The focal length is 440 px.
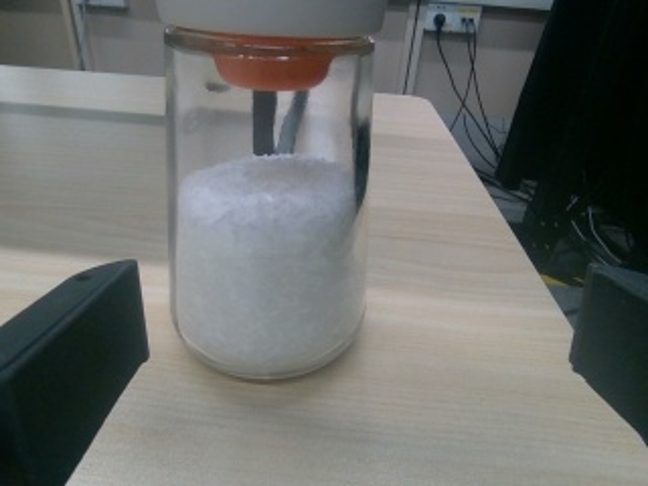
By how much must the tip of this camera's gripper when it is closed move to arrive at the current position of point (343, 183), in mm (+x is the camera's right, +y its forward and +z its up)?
(-2, 4, 22)

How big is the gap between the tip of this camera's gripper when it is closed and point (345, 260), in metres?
0.015

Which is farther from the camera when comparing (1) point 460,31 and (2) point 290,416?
(1) point 460,31

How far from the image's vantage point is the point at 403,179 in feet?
0.938

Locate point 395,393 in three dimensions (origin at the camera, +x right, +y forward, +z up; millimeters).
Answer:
(22, 139, -47)

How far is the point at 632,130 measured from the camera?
1158 millimetres

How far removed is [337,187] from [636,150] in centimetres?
133.5

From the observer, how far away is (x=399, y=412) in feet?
0.436

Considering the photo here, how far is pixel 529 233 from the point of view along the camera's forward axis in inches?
55.34

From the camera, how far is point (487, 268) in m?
0.203

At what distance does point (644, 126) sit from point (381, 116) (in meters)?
1.043

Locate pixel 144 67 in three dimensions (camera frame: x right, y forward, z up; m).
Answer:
(-0.675, 1.639, 0.660)

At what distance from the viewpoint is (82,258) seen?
0.188m

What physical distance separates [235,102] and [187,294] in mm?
57

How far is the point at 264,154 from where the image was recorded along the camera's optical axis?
0.349ft

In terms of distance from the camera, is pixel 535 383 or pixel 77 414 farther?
pixel 535 383

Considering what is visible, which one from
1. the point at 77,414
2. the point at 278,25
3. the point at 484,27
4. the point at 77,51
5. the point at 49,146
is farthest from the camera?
the point at 77,51

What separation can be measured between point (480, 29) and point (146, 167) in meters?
1.493

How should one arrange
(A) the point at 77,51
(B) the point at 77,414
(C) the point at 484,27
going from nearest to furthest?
(B) the point at 77,414
(C) the point at 484,27
(A) the point at 77,51

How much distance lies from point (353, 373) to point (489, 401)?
0.043 m

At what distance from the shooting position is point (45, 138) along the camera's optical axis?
12.06 inches

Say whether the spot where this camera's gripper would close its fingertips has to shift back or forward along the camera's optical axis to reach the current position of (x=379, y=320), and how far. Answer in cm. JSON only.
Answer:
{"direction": "forward", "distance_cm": 5.4}

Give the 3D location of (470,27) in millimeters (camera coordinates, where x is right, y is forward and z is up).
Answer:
(482, 1450, 709)

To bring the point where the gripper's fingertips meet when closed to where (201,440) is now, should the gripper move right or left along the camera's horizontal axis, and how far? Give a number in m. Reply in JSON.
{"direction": "left", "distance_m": 0.040}

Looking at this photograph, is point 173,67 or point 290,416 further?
point 290,416

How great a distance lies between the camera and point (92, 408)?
0.236ft

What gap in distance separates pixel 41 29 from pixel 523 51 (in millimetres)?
1709
